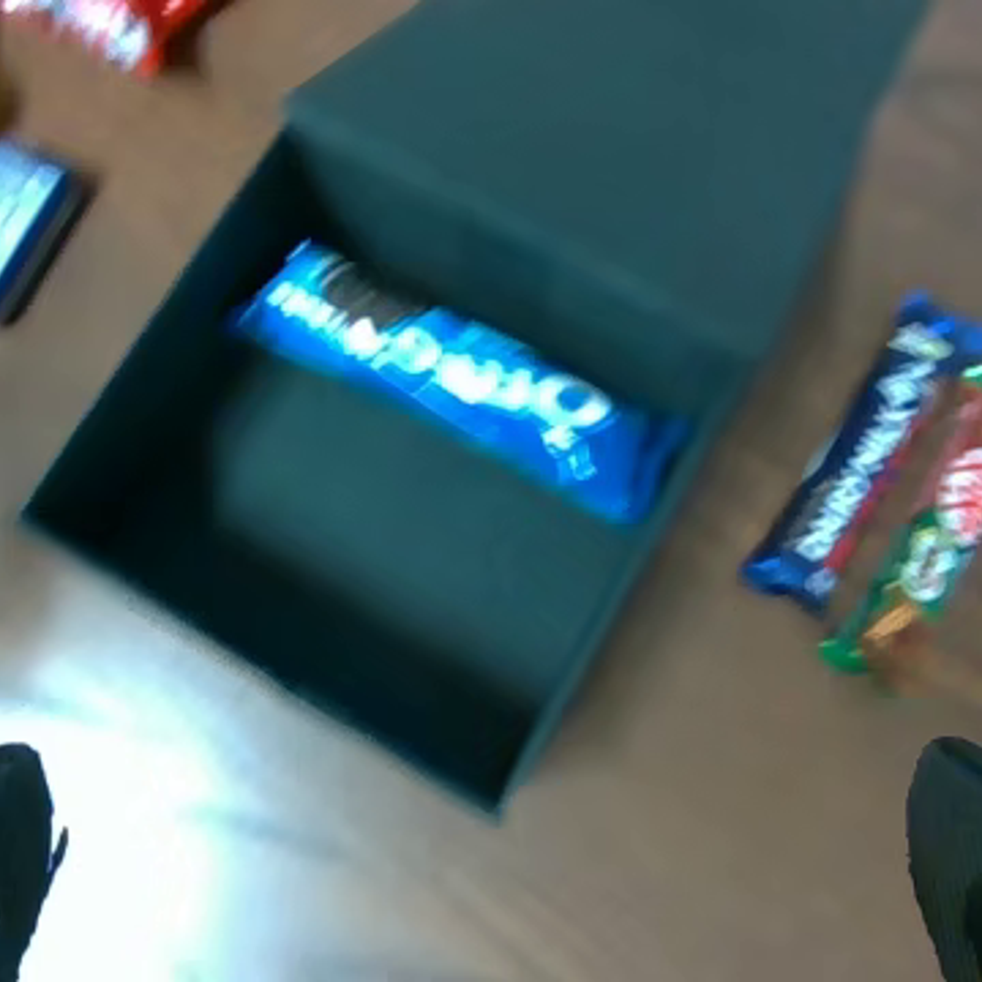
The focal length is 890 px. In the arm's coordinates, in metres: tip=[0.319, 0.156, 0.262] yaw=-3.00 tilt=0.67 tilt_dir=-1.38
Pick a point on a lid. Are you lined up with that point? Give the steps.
Lid: at (642, 124)
Where the gripper would land if it went straight down: (494, 734)
Gap right in the image ≈ 0.062 m
Gap up in the image ≈ 0.246 m
Image right, in the arm's axes = (cos(yaw), sin(yaw)) = (cos(-3.00), sin(-3.00)) = (-0.990, -0.141)
Image up, in the arm's axes = (-sin(yaw), cos(yaw)) = (0.141, -0.990)
Move = gap right · image right + gap up · image up = 0.062 · (-0.990, -0.141) + 0.246 · (0.141, -0.990) = (-0.027, -0.252) m
Goal = tip + move = (0.319, 0.156) + (-0.027, -0.252) = (0.292, -0.096) m
Distance to move = √((-0.027)² + (-0.252)²) = 0.253 m
Lined up (within 0.02 m)? 0.253 ≥ 0.02, so no
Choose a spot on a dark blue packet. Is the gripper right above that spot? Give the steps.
Dark blue packet: at (939, 342)
Where the gripper would land if it went straight down: (494, 734)
Gap right in the image ≈ 0.186 m
Gap up in the image ≈ 0.159 m
Image right, in the arm's axes = (cos(yaw), sin(yaw)) = (cos(-3.00), sin(-3.00)) = (-0.990, -0.141)
Image up, in the arm's axes = (-sin(yaw), cos(yaw)) = (0.141, -0.990)
Move = gap right · image right + gap up · image up = 0.186 · (-0.990, -0.141) + 0.159 · (0.141, -0.990) = (-0.162, -0.184) m
Goal = tip + move = (0.319, 0.156) + (-0.162, -0.184) = (0.157, -0.028) m
Distance to move = √((-0.162)² + (-0.184)²) = 0.245 m
Lined up (within 0.02 m)? 0.245 ≥ 0.02, so no
